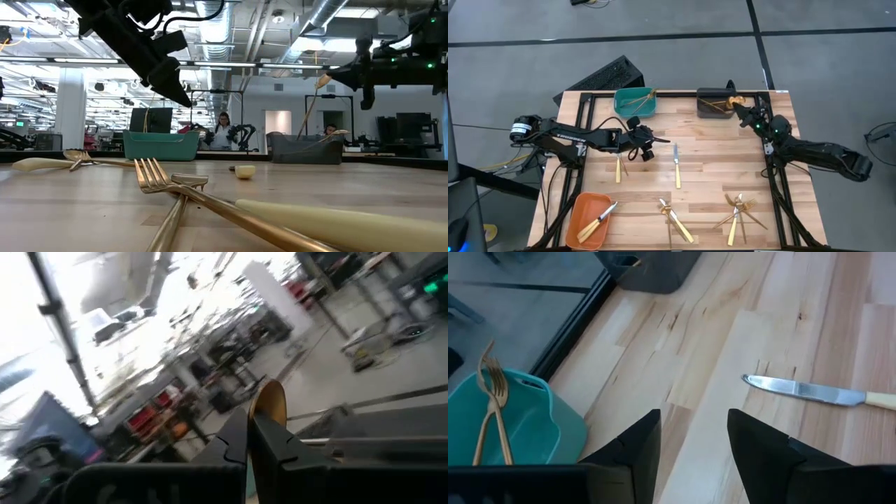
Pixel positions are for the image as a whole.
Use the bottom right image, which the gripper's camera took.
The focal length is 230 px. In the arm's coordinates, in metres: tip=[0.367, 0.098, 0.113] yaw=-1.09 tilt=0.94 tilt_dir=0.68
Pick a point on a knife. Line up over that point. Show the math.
Knife: pixel (812, 392)
Going straight down, the gripper lands at: (720, 469)
Offset right in the picture ≈ 0.095 m
Offset up in the picture ≈ 0.062 m
Picture right, in the arm's axes = (cos(yaw), sin(yaw)) = (cos(-1.09), sin(-1.09)) = (0.462, -0.887)
Picture up, in the arm's axes = (-sin(yaw), cos(yaw)) = (0.887, 0.462)
Move = offset right * picture right + offset up * picture up = 0.095 * (0.462, -0.887) + 0.062 * (0.887, 0.462) = (0.099, -0.056) m
New position = tip + move = (0.367, 0.098) + (0.099, -0.056) = (0.466, 0.042) m
Length of the move = sqrt(0.099^2 + (-0.056)^2) = 0.114 m
Lined up before moving (within 0.02 m)? 0.114 >= 0.02, so no
